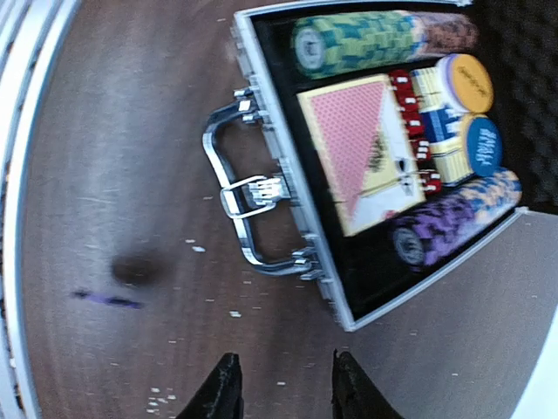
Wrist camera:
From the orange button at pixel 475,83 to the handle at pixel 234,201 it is 20cm.
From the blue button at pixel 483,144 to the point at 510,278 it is 19cm.
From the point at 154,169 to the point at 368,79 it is 14cm.
